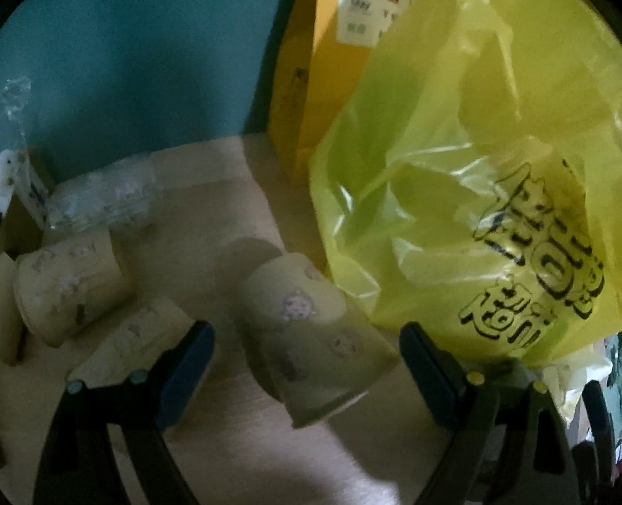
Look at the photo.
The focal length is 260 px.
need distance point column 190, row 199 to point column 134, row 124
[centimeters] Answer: 10.5 centimetres
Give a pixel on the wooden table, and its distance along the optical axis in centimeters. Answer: column 240, row 458, 12.5 centimetres
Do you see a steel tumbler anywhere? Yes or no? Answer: no
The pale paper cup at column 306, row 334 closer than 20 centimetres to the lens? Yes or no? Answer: yes
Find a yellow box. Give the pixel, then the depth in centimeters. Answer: column 306, row 93, 16.6 centimetres
